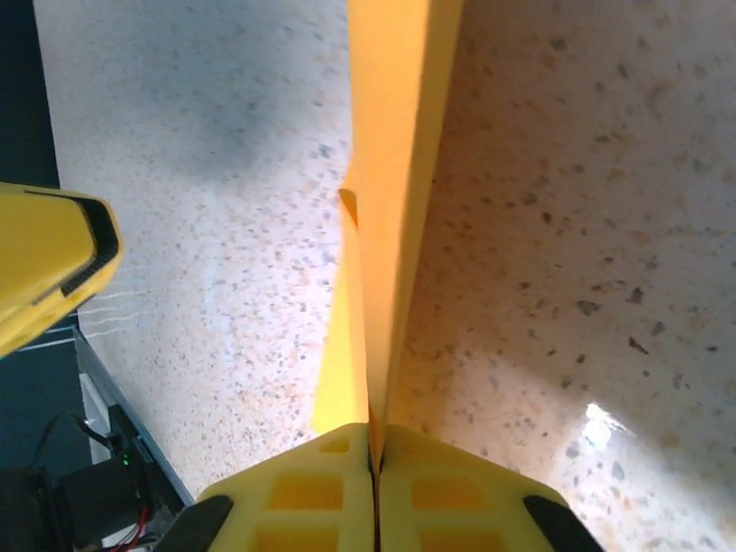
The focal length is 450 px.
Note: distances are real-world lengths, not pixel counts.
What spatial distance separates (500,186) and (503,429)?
0.062 m

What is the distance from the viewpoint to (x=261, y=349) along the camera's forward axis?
0.211 meters

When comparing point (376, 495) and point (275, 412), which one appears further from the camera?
point (275, 412)

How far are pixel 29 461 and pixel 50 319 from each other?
0.678 m

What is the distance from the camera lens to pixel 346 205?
148mm

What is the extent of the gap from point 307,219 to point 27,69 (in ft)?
1.782

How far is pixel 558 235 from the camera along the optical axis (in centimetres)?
9.8

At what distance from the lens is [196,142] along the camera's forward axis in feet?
0.749

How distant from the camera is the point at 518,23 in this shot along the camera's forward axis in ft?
0.317

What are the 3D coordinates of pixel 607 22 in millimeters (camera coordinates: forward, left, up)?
(84, -45, 49)

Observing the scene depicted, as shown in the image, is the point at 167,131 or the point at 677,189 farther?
the point at 167,131

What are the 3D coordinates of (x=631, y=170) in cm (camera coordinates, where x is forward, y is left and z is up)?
(8.5, -5.0, 2.1)

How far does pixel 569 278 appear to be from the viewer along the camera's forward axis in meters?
0.097

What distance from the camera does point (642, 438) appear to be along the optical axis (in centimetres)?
9.1

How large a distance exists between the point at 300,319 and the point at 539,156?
0.372 feet

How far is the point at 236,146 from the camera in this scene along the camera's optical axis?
198 mm

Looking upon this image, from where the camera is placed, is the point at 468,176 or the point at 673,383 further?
the point at 468,176

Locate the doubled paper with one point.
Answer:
(396, 139)
